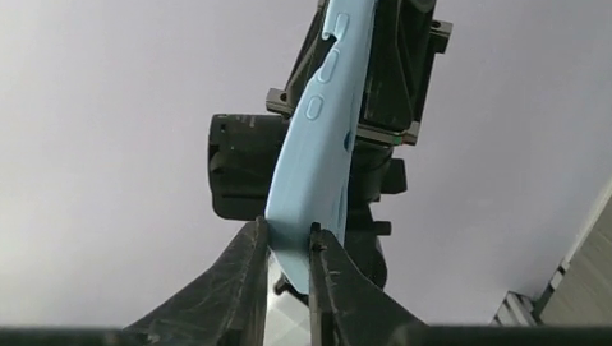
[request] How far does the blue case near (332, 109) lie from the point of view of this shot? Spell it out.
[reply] six inches
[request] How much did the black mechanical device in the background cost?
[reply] Can't tell from the photo.
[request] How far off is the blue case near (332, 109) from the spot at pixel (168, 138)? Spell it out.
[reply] twenty-two inches
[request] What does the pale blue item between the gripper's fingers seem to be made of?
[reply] It seems to be made of smooth plastic or silicone.
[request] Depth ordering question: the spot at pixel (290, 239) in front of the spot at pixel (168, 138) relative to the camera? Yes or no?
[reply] yes
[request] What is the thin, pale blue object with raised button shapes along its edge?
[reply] It looks like a phone case.
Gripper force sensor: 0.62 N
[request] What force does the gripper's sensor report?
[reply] The gripper's force sensor reports 0.62 N.
